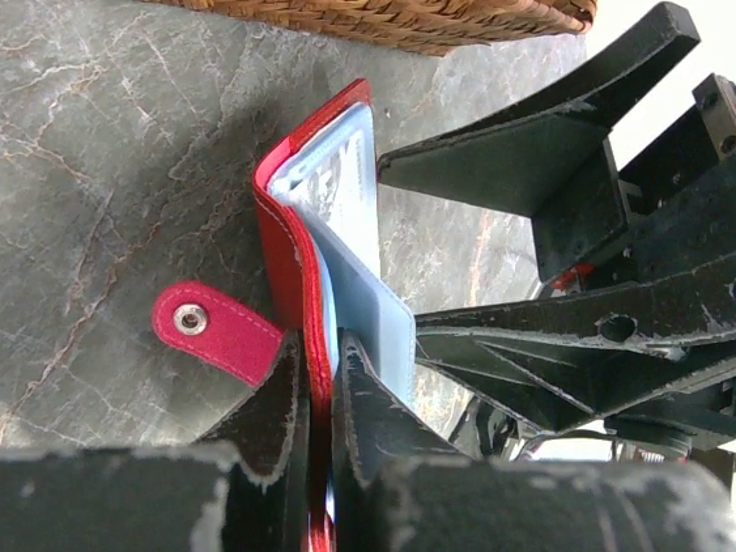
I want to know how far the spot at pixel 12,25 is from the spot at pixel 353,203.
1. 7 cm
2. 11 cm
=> 2
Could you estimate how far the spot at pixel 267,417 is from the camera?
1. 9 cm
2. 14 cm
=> 1
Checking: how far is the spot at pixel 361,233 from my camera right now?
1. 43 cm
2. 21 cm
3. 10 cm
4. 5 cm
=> 2
